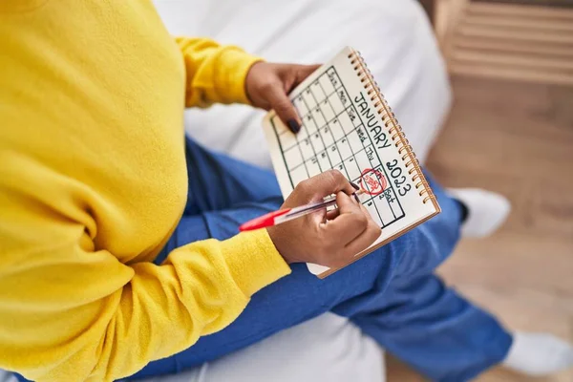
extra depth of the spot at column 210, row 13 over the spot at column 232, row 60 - 11.9 inches.
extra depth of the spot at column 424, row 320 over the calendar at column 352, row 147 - 10.6 inches.
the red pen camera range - 35.5 inches.
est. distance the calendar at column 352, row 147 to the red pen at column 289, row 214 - 6.3 inches.
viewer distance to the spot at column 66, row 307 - 35.3 inches.
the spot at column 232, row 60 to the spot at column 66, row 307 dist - 17.1 inches.
